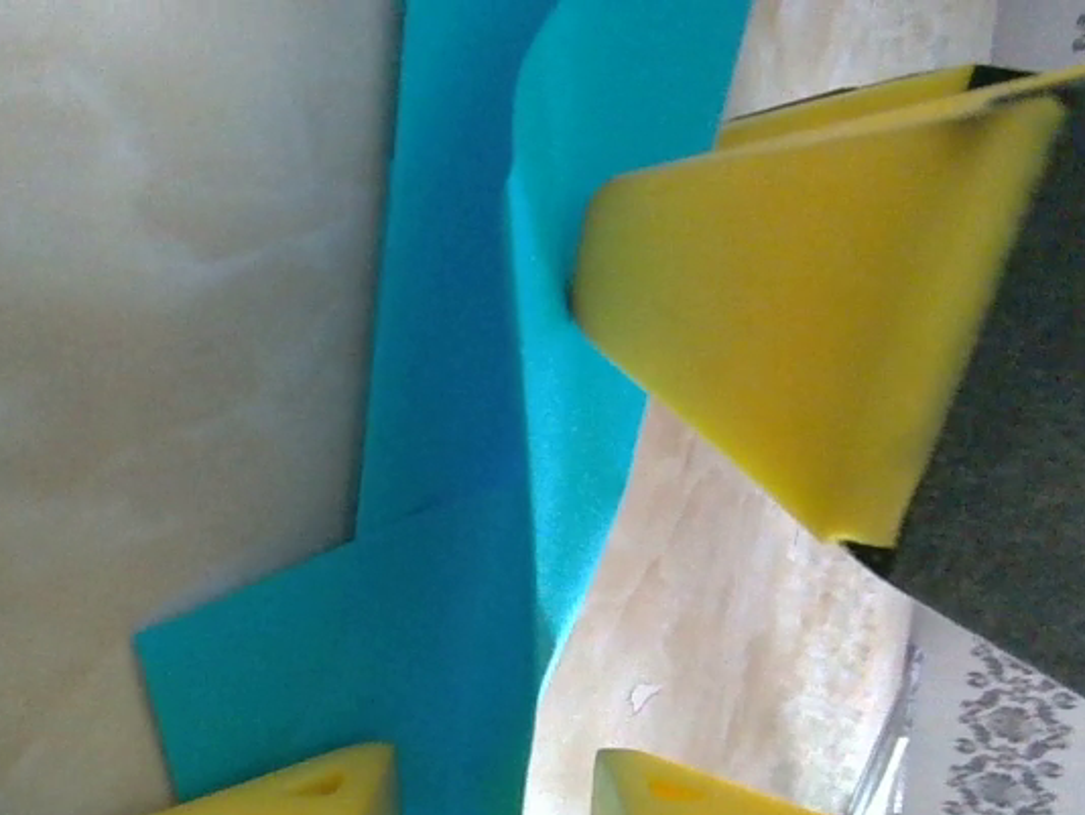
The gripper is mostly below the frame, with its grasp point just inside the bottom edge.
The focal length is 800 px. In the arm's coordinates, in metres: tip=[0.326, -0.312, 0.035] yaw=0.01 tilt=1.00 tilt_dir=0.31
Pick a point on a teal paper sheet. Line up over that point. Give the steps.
Teal paper sheet: at (411, 639)
Where the gripper would land: (497, 786)
Offset right in the image ≈ -0.004 m
Offset up in the image ≈ 0.018 m
Image right, in the arm's axes = (cos(yaw), sin(yaw)) = (cos(0.01), sin(0.01)) = (1.000, 0.010)
Image up, in the arm's axes = (-sin(yaw), cos(yaw)) = (-0.010, 1.000)
Move = offset right · image right + offset up · image up = -0.004 · (1.000, 0.010) + 0.018 · (-0.010, 1.000) = (-0.004, 0.018) m
Target = tip + move = (0.326, -0.312) + (-0.004, 0.018) = (0.322, -0.294) m
Length of the move = √((-0.004)² + 0.018²) = 0.018 m
Already lined up (within 0.02 m)? 0.018 < 0.02, so yes
